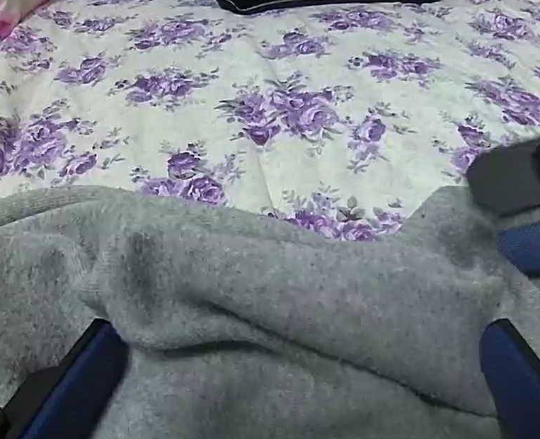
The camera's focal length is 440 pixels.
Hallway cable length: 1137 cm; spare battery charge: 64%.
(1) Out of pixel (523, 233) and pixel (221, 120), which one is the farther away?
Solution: pixel (221, 120)
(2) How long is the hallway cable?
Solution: 1137 cm
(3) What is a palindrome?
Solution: A palindrome is a word or phrase that reads the same forwards and backwards.
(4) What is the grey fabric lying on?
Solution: A floral-patterned sheet
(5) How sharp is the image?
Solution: The image is somewhat soft and grainy, though the main patterns are still clear.
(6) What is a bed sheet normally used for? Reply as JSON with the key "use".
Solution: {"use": "covering a mattress"}
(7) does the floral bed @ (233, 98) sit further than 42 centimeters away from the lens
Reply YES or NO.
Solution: NO
